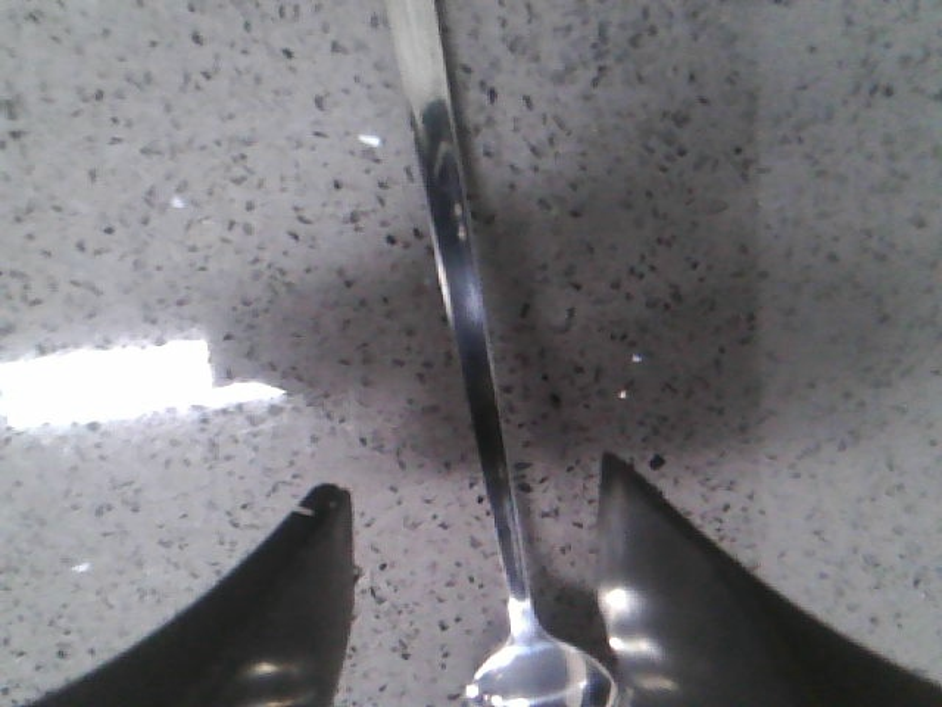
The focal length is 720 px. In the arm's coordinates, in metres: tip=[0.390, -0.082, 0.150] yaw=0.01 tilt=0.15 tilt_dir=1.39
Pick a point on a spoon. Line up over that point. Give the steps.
Spoon: at (535, 670)
Where the gripper would land: (477, 449)
Error right in the image ≈ 0.012 m
Error up in the image ≈ -0.055 m
Image right, in the arm's axes = (cos(yaw), sin(yaw)) = (cos(0.01), sin(0.01)) = (1.000, 0.010)
Image up, in the arm's axes = (-sin(yaw), cos(yaw)) = (-0.010, 1.000)
Move = error right × image right + error up × image up = 0.012 × (1.000, 0.010) + (-0.055) × (-0.010, 1.000) = (0.013, -0.055) m
Goal = tip + move = (0.390, -0.082) + (0.013, -0.055) = (0.403, -0.137) m
Distance to move = √(0.013² + (-0.055)²) = 0.057 m
Lined up to begin with (within 0.02 m)? 0.057 ≥ 0.02, so no
